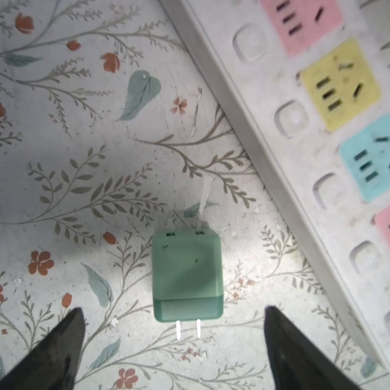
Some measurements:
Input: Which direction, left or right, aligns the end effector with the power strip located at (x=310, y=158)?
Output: The answer is right.
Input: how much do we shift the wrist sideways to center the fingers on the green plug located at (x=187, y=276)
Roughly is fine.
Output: 8 mm to the right, more or less.
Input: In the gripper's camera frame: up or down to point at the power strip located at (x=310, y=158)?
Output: Up in the wrist-cam view.
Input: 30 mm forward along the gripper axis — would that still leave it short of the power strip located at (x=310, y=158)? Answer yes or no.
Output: Yes
